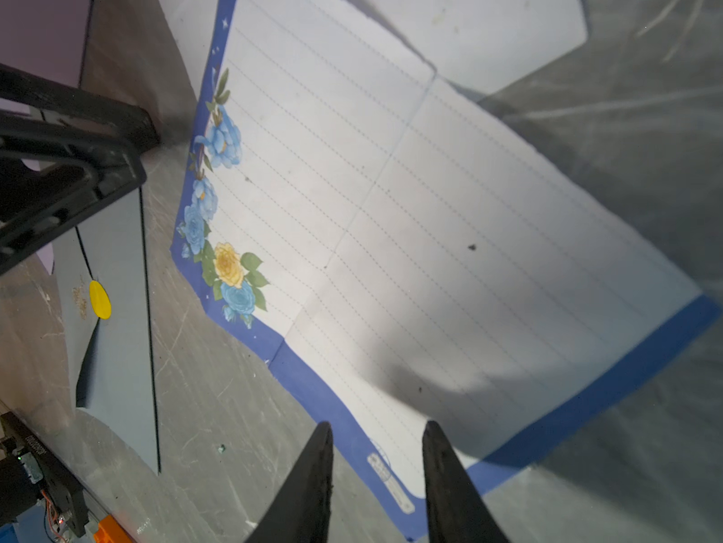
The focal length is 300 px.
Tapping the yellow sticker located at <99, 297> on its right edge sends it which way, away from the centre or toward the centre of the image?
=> away from the centre
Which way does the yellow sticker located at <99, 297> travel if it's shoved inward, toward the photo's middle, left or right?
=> right
